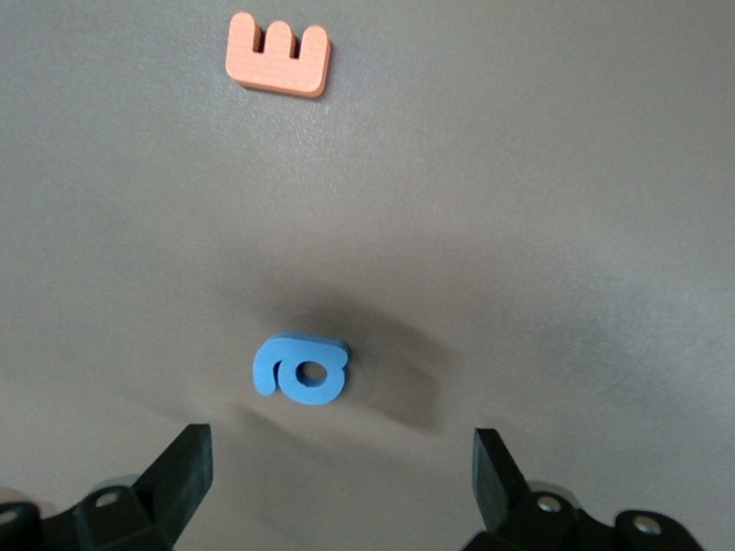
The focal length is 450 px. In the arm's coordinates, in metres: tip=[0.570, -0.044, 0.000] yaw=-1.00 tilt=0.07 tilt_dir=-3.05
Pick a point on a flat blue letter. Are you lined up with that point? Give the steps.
Flat blue letter: pixel (300, 369)
Spot straight below the gripper: (344, 438)
Offset right in the picture ≈ -0.016 m
Offset up in the picture ≈ 0.029 m
Picture right, in the arm's axes = (cos(yaw), sin(yaw)) = (cos(-1.00), sin(-1.00)) = (0.540, -0.841)
Picture up, in the arm's axes = (-sin(yaw), cos(yaw)) = (0.841, 0.540)
Move = offset right × picture right + offset up × picture up = -0.016 × (0.540, -0.841) + 0.029 × (0.841, 0.540) = (0.016, 0.029) m
Target = tip + move = (0.570, -0.044) + (0.016, 0.029) = (0.586, -0.015) m
Length of the move = √(0.016² + 0.029²) = 0.033 m
Lined up (within 0.02 m)? 0.033 ≥ 0.02, so no
